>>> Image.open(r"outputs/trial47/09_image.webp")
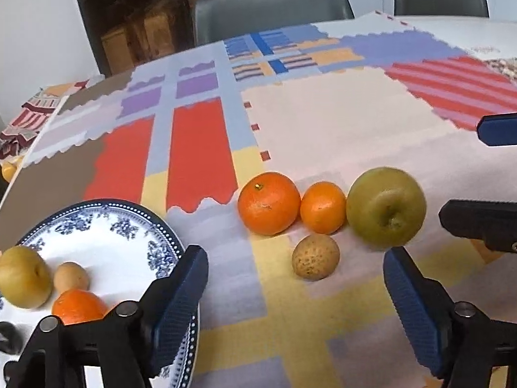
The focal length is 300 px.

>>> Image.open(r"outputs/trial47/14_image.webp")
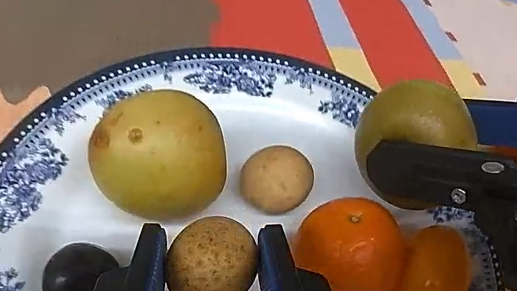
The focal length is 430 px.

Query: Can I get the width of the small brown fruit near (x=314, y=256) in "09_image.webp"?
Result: approximately 0.027 m
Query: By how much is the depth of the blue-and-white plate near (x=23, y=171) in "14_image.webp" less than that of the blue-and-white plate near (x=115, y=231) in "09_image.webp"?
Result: 0.035 m
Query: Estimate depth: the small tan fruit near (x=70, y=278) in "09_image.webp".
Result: approximately 0.147 m
